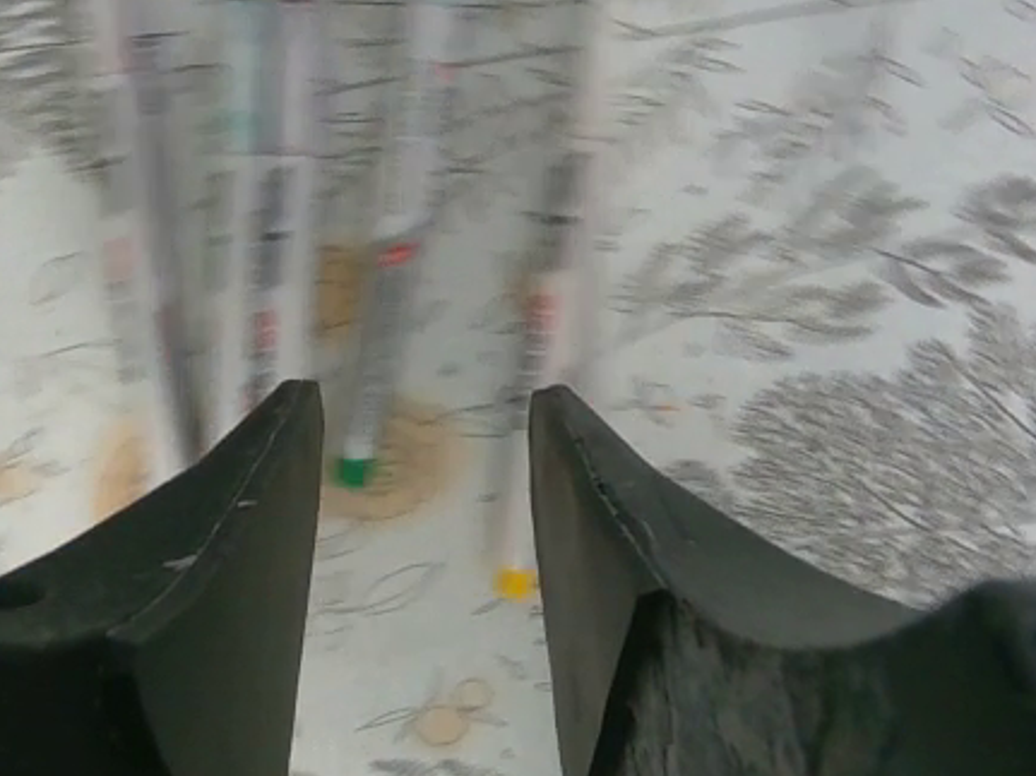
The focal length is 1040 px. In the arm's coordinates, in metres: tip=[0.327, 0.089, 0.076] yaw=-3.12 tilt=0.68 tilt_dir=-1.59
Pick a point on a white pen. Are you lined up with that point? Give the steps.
White pen: at (409, 193)
Where the gripper would land if lowered vertically: (418, 303)
Error right in the image ≈ -0.002 m
Error up in the image ≈ 0.023 m
Image right, in the arm's axes = (cos(yaw), sin(yaw)) = (cos(-3.12), sin(-3.12)) = (-1.000, -0.022)
Image up, in the arm's axes = (-sin(yaw), cos(yaw)) = (0.022, -1.000)
Move = error right * image right + error up * image up = -0.002 * (-1.000, -0.022) + 0.023 * (0.022, -1.000) = (0.003, -0.023) m
Goal = tip + move = (0.327, 0.089) + (0.003, -0.023) = (0.330, 0.066) m
Distance to move = sqrt(0.003^2 + (-0.023)^2) = 0.023 m
Lined up (within 0.02 m)? 0.023 >= 0.02, so no
